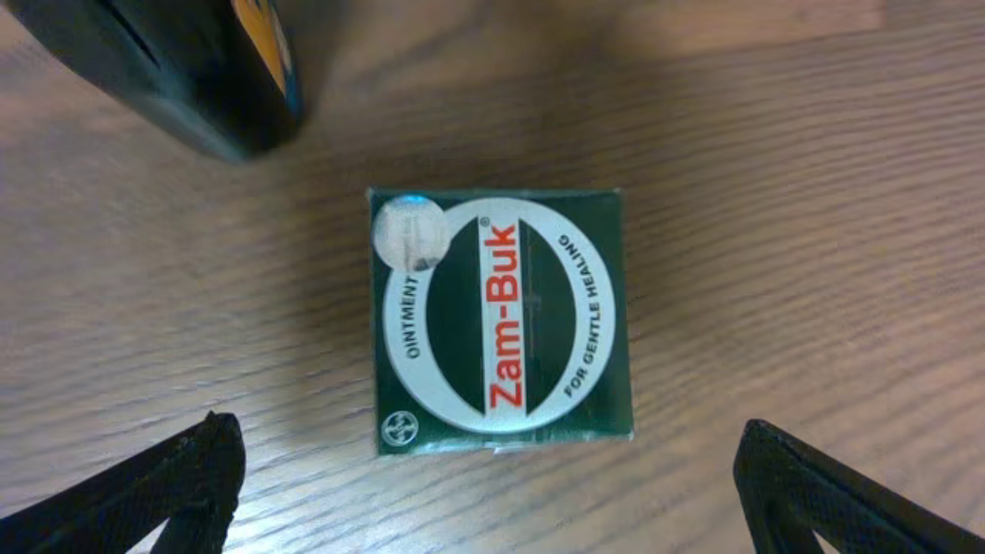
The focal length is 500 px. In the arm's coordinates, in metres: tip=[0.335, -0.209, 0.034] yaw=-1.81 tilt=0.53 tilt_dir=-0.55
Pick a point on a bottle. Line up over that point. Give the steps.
Bottle: pixel (186, 56)
Spot straight below the gripper: (472, 434)
Gap right in the picture ≈ -0.052 m
Gap up in the picture ≈ 0.070 m
Picture right, in the arm's axes = (cos(yaw), sin(yaw)) = (cos(-1.81), sin(-1.81)) = (-0.237, -0.972)
Picture up, in the arm's axes = (-sin(yaw), cos(yaw)) = (0.972, -0.237)
Move = gap right × picture right + gap up × picture up = -0.052 × (-0.237, -0.972) + 0.070 × (0.972, -0.237) = (0.080, 0.034) m
New position = tip + move = (0.335, -0.209) + (0.080, 0.034) = (0.415, -0.175) m
Length of the move = √(0.080² + 0.034²) = 0.087 m
Lined up before moving (within 0.02 m)? 0.087 ≥ 0.02, so no
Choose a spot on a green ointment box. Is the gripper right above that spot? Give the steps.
Green ointment box: pixel (500, 287)
Spot straight below the gripper: (472, 434)
Gap right in the picture ≈ 0.006 m
Gap up in the picture ≈ 0.033 m
Picture right, in the arm's axes = (cos(yaw), sin(yaw)) = (cos(-1.81), sin(-1.81)) = (-0.237, -0.972)
Picture up, in the arm's axes = (-sin(yaw), cos(yaw)) = (0.972, -0.237)
Move = gap right × picture right + gap up × picture up = 0.006 × (-0.237, -0.972) + 0.033 × (0.972, -0.237) = (0.031, -0.014) m
New position = tip + move = (0.335, -0.209) + (0.031, -0.014) = (0.366, -0.223) m
Length of the move = √(0.031² + (-0.014)²) = 0.034 m
Lined up (within 0.02 m)? 0.034 ≥ 0.02, so no
